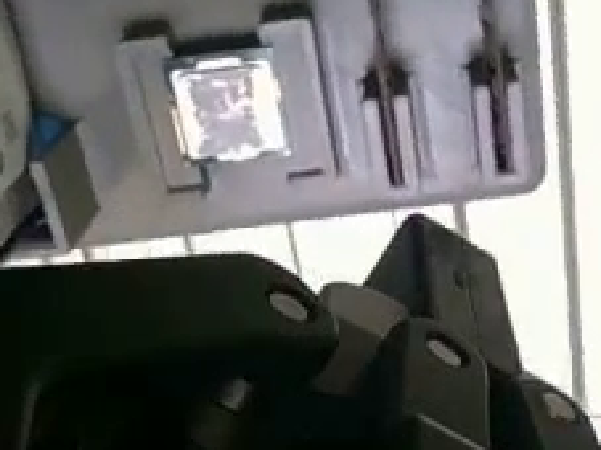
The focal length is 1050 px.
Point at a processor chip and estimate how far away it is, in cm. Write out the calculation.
Pixel: (229, 115)
Opposite edges: (220, 56), (236, 163)
Size in pixels = sqrt((236 - 220)**2 + (163 - 56)**2) = 108 px
Actual size ~ 3.6 cm
Depth = focal length * actual size / size in pixels = 1050 * 3.6 / 108 = 35.0 cm
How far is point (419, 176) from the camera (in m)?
0.364
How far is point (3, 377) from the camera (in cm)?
8.2
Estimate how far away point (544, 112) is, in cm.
35.8
